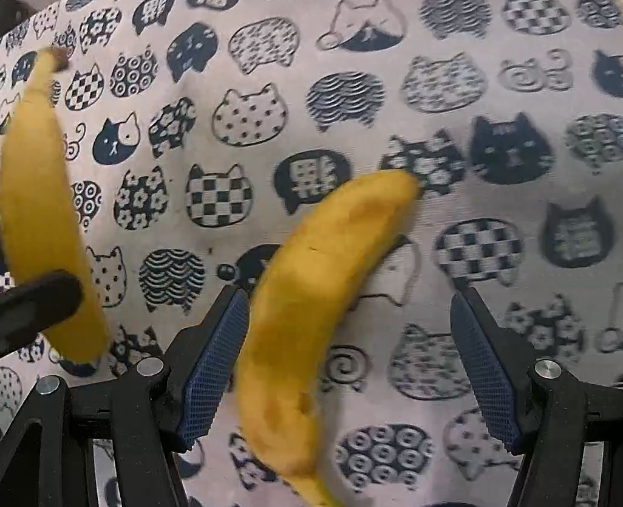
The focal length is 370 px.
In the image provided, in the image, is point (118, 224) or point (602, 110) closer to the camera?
point (602, 110)

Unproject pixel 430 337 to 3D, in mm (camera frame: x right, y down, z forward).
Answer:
(51, 37, 155)

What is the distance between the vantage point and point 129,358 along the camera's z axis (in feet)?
0.60

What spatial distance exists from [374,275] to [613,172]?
0.406 feet

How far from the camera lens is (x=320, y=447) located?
0.15 metres

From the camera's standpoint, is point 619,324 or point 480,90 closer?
point 619,324

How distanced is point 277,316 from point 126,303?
0.10 metres

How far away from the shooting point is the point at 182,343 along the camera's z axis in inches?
3.54

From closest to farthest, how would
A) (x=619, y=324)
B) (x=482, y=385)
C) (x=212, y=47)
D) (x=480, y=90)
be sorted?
1. (x=482, y=385)
2. (x=619, y=324)
3. (x=480, y=90)
4. (x=212, y=47)

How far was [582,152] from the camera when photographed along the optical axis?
136mm

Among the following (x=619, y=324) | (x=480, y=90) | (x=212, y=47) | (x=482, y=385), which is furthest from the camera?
(x=212, y=47)

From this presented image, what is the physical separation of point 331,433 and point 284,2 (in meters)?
0.23

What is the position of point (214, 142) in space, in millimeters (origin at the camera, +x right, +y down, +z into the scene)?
(-53, -58, 191)

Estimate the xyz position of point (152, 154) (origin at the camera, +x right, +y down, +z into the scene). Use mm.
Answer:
(-94, -55, 201)

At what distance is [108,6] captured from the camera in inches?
8.15

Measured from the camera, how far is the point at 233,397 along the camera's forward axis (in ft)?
0.55

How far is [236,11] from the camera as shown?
0.627ft

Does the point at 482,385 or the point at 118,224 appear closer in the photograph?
the point at 482,385

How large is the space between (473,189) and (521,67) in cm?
7.3

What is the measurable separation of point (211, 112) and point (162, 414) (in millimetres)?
166

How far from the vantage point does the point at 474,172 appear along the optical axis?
0.518 ft

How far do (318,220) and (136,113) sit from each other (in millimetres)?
147

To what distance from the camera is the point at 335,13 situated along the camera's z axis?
0.18m
